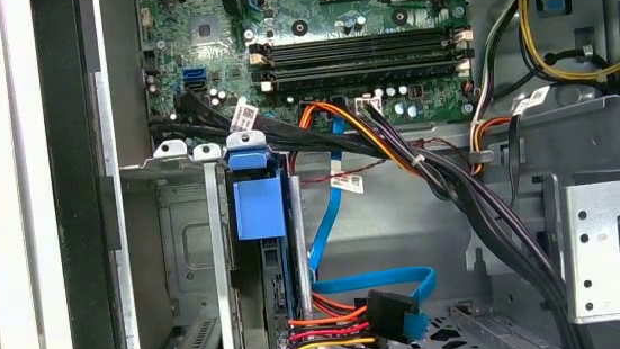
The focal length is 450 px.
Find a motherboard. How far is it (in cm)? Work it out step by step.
Position in the image: (276, 19)
Edge pixels: (141, 27), (466, 27)
Apparent span = 466 − 141 = 325 px
Actual span ≈ 23.9 cm
Distance = focal length × actual span ÷ apparent span = 450 × 23.9 ÷ 325 = 33.1 cm
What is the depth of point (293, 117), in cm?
33.7
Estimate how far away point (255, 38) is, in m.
0.336
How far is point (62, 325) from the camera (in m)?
0.368
